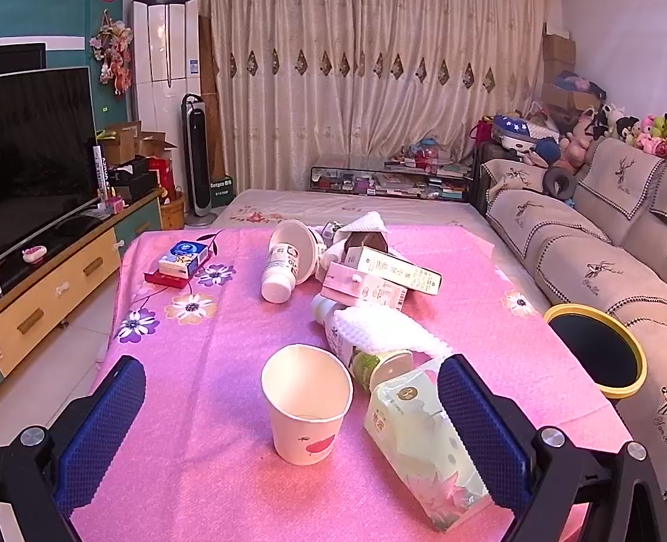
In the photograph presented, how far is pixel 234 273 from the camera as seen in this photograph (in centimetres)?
53.4

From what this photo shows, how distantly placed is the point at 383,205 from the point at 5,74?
239.7 cm

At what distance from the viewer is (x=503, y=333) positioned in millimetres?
439

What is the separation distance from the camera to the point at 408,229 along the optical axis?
65.8cm

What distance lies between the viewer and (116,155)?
1775mm

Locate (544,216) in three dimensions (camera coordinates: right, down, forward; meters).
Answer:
(1.107, -0.268, 1.616)

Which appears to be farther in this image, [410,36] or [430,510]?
[410,36]

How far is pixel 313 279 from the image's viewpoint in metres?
0.53

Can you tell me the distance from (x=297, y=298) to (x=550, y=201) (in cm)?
193.8

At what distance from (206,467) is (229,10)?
10.363ft

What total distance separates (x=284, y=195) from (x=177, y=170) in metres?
0.83

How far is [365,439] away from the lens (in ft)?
0.98

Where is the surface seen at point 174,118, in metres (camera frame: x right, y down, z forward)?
(-1.144, -1.131, 2.284)

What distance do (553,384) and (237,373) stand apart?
0.37 meters

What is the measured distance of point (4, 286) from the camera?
0.97 m

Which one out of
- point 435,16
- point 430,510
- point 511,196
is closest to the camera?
point 430,510

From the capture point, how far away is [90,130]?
1.61m

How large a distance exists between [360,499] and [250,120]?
9.758 feet

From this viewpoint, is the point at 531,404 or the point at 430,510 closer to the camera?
the point at 430,510

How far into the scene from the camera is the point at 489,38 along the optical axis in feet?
7.51

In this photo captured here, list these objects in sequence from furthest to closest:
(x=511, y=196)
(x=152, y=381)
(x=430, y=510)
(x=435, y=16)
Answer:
(x=435, y=16) → (x=511, y=196) → (x=152, y=381) → (x=430, y=510)

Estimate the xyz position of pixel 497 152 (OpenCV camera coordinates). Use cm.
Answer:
(117.2, -80.7, 223.6)

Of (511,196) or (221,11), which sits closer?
(511,196)
